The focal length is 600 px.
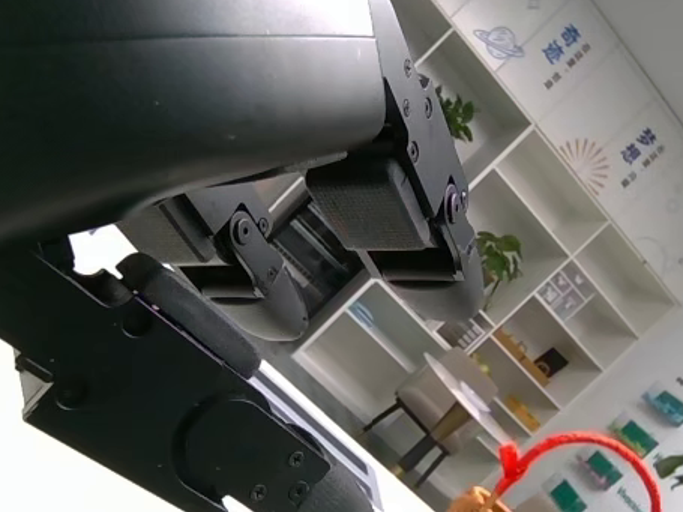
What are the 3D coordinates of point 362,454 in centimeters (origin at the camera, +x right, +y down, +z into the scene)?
(2.5, 23.4, 68.8)

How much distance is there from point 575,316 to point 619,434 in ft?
3.03

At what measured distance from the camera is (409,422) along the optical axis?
3852 millimetres

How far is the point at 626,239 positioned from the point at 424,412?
1808 millimetres

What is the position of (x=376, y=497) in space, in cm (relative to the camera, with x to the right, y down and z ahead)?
(3.6, 25.6, 61.3)

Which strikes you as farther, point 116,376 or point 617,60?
point 617,60

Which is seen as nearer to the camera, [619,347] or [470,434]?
[470,434]

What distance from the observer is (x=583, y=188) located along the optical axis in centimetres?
372.3

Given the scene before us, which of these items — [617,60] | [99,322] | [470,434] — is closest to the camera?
[99,322]

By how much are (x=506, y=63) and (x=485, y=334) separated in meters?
1.76

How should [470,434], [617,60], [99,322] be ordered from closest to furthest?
[99,322] → [470,434] → [617,60]

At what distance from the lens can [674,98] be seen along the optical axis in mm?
3516

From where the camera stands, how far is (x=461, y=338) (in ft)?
13.58

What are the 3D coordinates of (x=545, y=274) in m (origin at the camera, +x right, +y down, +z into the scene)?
(1.405, 0.124, 4.014)

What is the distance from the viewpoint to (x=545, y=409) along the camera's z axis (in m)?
4.06

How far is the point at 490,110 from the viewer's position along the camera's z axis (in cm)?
399.5

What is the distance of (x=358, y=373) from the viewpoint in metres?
4.17

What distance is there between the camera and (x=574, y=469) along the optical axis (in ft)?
11.45

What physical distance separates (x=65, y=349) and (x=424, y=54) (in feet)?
13.08

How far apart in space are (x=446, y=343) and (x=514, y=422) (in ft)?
2.33

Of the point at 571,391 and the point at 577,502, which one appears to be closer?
the point at 577,502

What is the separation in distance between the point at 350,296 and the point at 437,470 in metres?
1.32

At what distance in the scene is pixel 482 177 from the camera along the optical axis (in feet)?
13.16
